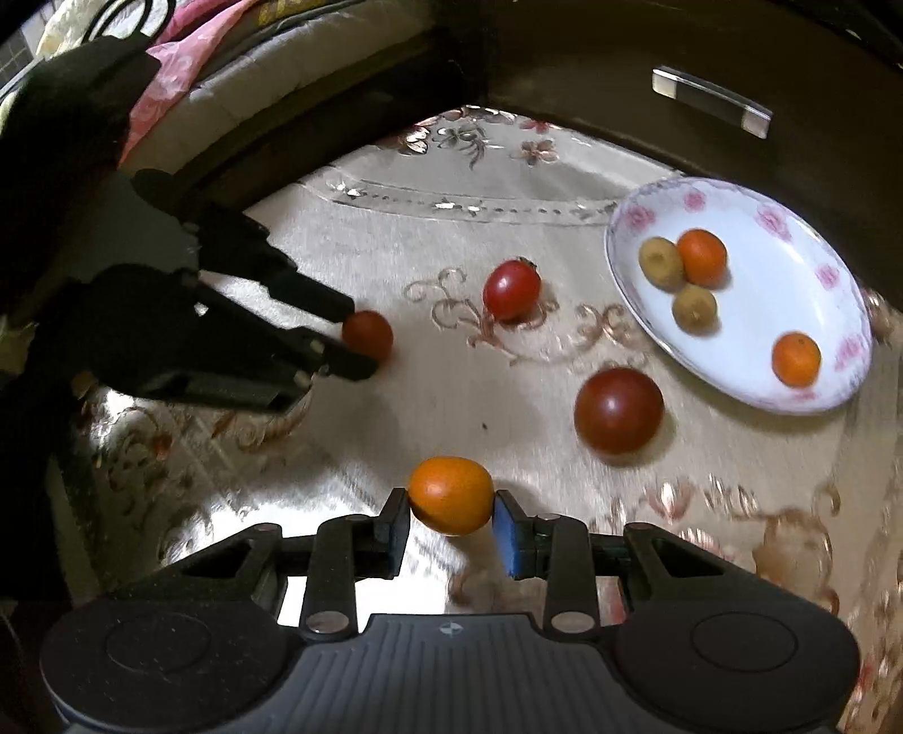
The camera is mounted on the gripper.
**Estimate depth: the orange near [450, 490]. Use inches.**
5.2

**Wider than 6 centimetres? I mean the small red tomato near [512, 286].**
no

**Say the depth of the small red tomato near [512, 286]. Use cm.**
22.2

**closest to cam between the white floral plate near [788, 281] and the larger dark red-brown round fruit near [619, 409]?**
larger dark red-brown round fruit

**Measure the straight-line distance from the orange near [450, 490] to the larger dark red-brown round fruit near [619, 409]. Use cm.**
8.2

